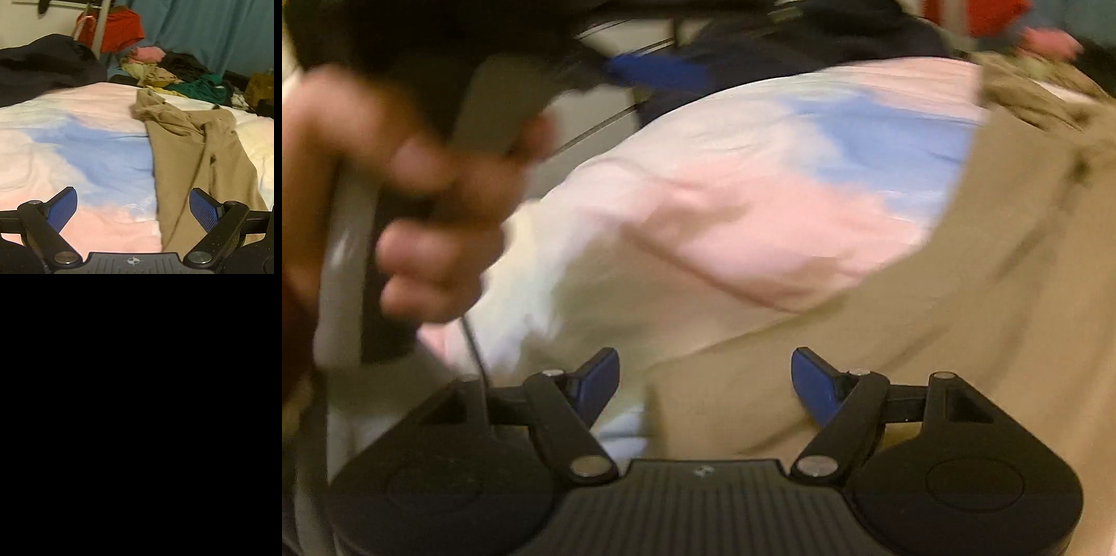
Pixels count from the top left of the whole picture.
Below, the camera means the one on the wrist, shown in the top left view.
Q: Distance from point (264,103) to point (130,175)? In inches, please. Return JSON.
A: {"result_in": 45.6}
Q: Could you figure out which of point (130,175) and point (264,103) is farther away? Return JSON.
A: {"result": "point (264,103)"}
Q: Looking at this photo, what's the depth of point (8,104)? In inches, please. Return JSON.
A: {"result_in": 16.5}
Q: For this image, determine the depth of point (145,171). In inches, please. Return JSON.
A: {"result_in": 16.0}
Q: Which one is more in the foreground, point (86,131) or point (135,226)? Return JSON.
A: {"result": "point (135,226)"}
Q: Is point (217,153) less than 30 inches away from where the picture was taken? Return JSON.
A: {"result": true}
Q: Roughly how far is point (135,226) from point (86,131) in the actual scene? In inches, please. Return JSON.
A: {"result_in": 8.7}
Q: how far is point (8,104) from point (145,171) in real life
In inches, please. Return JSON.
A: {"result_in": 12.3}
